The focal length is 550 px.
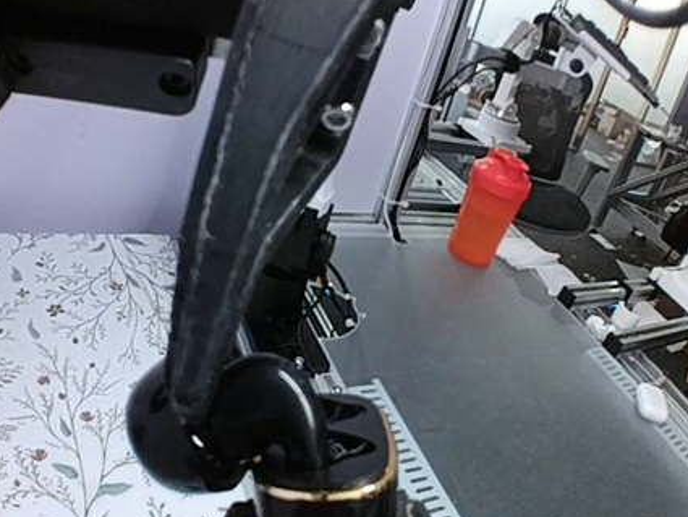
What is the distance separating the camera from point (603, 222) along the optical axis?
10.876 ft

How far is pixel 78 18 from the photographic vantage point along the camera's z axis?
0.10 m

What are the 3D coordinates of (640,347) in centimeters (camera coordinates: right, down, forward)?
(44.2, 13.4, 73.8)

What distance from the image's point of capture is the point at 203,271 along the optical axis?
0.06m

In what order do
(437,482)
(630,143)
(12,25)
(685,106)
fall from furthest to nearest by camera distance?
(630,143), (685,106), (437,482), (12,25)

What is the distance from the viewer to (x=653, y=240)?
3.00 metres

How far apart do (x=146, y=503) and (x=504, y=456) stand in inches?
13.16

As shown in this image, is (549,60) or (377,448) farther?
(549,60)

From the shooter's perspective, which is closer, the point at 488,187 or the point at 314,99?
the point at 314,99

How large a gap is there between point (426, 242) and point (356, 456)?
0.78 metres

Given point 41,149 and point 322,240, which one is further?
point 41,149

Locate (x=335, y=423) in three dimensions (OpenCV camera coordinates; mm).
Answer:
(-1, 25, 80)

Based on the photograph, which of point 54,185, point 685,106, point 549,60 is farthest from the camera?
point 685,106

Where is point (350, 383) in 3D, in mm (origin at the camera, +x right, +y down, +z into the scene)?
(7, 124, 542)

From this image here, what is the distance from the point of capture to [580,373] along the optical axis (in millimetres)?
655

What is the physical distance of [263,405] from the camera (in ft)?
0.24

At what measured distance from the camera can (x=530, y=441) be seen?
531 mm

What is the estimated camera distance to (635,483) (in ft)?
1.66

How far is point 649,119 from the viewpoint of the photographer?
3.35 m

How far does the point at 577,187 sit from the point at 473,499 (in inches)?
81.31

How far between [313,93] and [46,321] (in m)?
0.52

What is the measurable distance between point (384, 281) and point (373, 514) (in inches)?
25.54

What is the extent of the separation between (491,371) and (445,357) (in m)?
0.06
